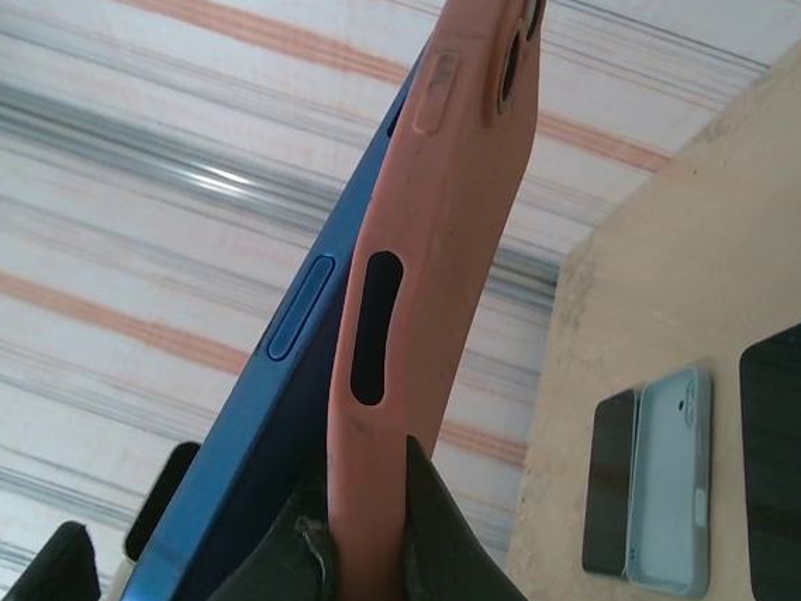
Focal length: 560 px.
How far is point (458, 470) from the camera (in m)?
0.732
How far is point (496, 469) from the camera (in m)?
0.736
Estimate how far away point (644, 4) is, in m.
0.426
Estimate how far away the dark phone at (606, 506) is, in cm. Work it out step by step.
Real span: about 14.6 cm
Edge pixels: (602, 574), (615, 394)
Apparent span = sqrt((615 - 602)^2 + (574 - 394)^2) = 180 px
Depth = focal length * real span / apparent span = 560 * 14.6 / 180 = 45.4 cm
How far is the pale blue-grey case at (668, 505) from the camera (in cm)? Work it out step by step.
Real span: about 15.0 cm
Edge pixels: (667, 592), (670, 376)
Apparent span = sqrt((670 - 667)^2 + (592 - 376)^2) = 216 px
Depth = focal length * real span / apparent span = 560 * 15.0 / 216 = 38.9 cm
